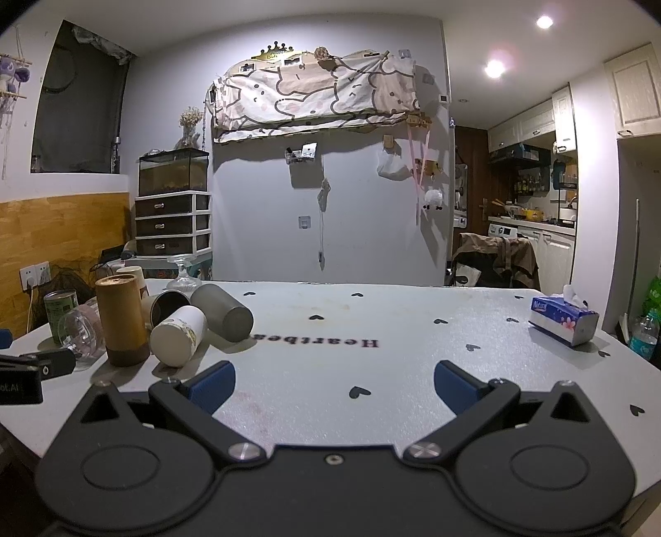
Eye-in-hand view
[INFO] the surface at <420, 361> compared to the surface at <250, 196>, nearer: the surface at <420, 361>
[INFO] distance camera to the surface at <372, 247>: 139.4 cm
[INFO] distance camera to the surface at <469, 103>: 230.8 cm
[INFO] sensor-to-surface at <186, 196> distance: 118.2 cm
